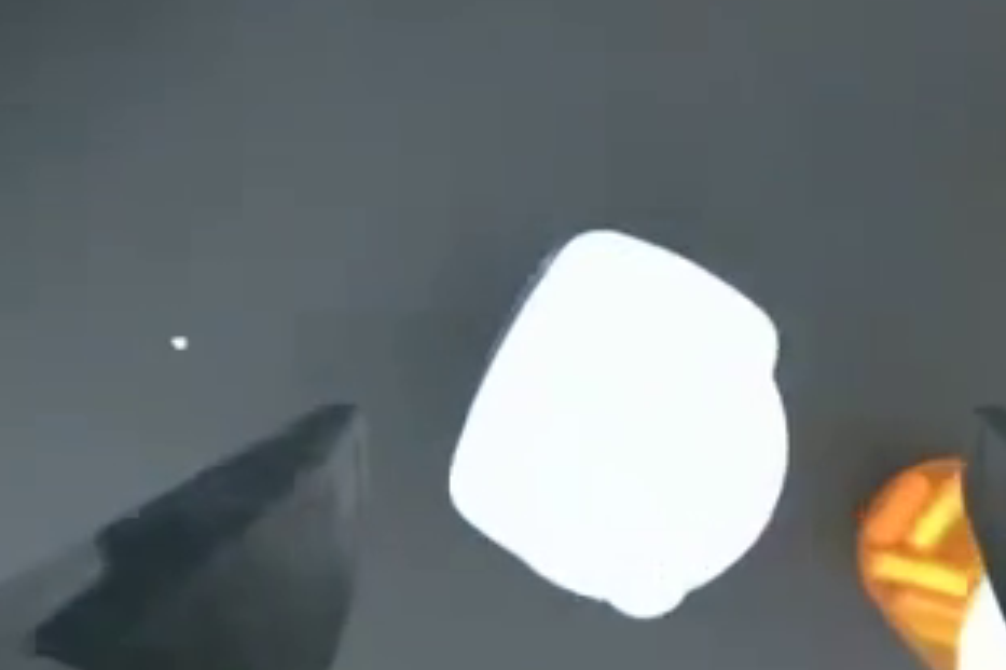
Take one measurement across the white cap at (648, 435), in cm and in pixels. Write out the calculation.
Physical size ≈ 3.8 cm
Opposite edges: (492, 357), (778, 500)
Size in the image = √((778 − 492)² + (500 − 357)²) = 320 px
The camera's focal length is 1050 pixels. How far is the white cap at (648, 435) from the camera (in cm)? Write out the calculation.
Distance = focal length × physical size ÷ size in the image = 1050 × 3.8 ÷ 320 = 12.5 cm
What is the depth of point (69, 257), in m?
0.201
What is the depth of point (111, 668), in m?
0.060
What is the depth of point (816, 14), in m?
0.208
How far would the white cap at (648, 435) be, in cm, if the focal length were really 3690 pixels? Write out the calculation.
Distance = focal length × physical size ÷ size in the image = 3690 × 3.8 ÷ 320 = 43.8 cm
